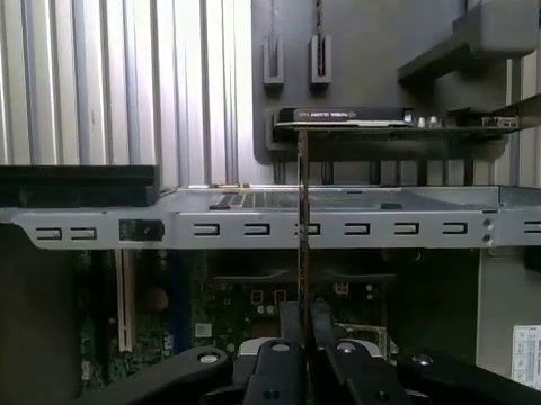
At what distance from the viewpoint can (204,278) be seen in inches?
14.11

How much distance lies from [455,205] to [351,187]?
0.13 m

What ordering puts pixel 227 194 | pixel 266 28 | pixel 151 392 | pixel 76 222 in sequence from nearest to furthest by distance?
pixel 151 392
pixel 76 222
pixel 227 194
pixel 266 28

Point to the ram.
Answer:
(303, 206)

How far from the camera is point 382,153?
36.3 centimetres

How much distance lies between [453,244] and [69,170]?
0.618 feet

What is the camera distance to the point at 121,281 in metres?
0.34

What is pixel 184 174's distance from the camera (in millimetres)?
360

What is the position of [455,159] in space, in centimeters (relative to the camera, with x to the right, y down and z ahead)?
(15.4, -3.6, 36.7)

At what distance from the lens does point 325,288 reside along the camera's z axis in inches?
14.06

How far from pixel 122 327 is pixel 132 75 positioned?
19.9 cm

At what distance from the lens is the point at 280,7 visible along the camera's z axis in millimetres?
344

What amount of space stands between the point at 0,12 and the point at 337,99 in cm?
27.4

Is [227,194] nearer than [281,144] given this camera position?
Yes

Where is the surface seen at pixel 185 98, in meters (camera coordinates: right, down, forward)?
(-0.068, -0.083, 0.354)

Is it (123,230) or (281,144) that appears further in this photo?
(281,144)

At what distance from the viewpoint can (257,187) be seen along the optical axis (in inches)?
13.50

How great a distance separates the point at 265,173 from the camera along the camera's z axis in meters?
0.36
